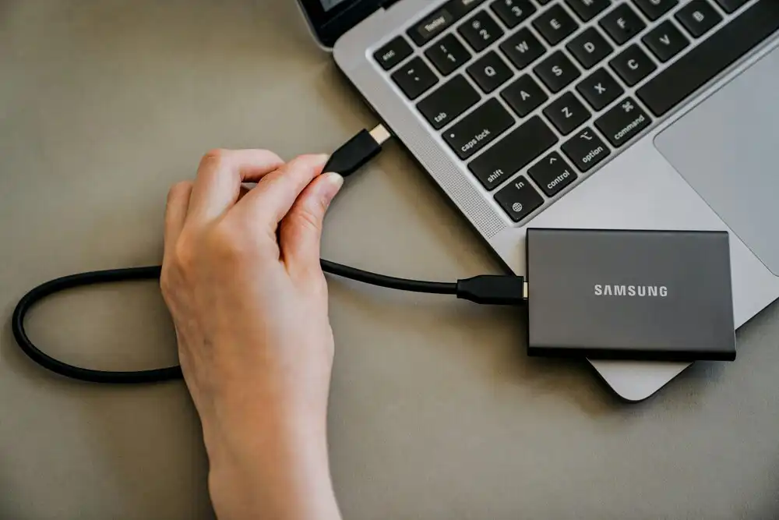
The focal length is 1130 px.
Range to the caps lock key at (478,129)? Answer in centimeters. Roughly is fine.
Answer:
50
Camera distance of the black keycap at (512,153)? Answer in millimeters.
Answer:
492
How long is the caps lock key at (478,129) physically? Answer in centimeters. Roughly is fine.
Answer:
3
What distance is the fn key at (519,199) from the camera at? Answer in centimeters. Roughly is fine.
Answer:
49
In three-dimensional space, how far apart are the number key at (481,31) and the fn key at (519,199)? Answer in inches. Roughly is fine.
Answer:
3
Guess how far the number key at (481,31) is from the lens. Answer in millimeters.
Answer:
509
